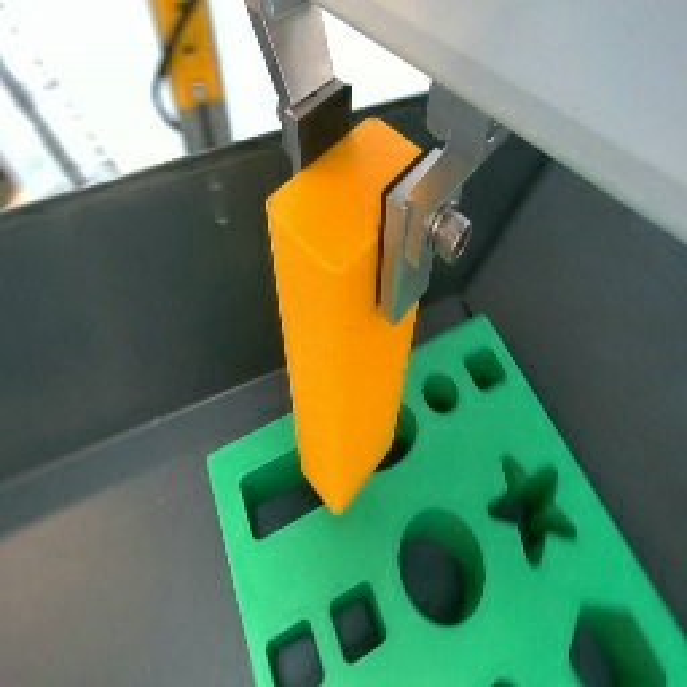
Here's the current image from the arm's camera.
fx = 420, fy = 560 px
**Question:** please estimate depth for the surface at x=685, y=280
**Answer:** 0.286 metres

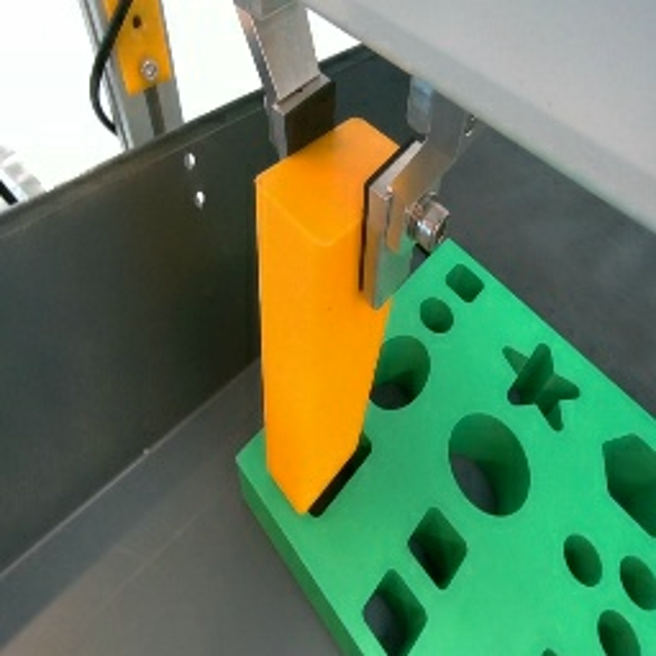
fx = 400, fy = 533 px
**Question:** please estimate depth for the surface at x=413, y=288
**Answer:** 0.321 metres

